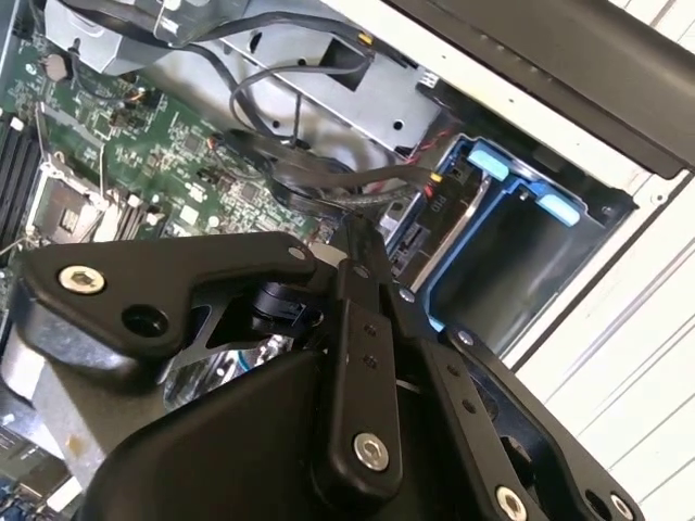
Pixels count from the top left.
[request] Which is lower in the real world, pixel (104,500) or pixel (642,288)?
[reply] pixel (642,288)
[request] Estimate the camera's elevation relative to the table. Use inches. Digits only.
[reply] 12.8
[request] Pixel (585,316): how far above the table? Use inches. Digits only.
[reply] 0.0
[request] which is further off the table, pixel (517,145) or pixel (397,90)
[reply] pixel (517,145)
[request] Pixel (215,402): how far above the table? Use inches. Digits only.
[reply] 10.7
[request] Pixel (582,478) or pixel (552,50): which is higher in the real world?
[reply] pixel (582,478)
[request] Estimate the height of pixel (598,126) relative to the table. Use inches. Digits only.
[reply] 6.4
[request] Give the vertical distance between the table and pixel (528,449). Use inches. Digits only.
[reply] 9.3
